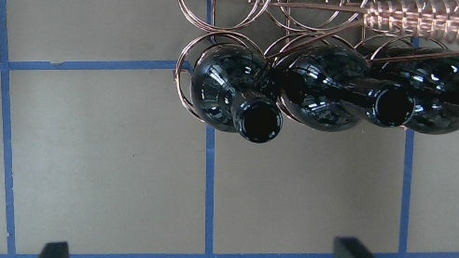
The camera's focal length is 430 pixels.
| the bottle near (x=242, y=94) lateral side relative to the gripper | right |
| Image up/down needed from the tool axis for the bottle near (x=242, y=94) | up |
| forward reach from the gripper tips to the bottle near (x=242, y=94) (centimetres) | 12.9 |
